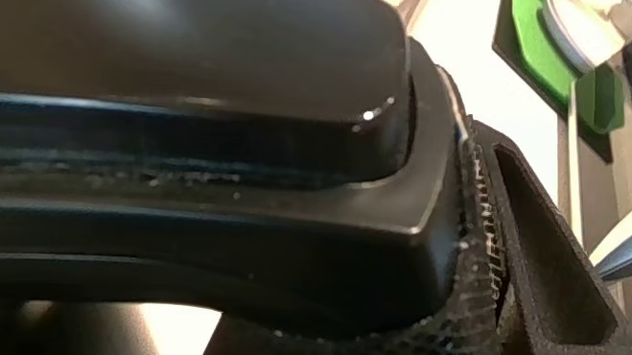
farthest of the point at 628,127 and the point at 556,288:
point at 628,127
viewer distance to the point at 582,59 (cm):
82.0
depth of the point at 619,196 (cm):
55.3
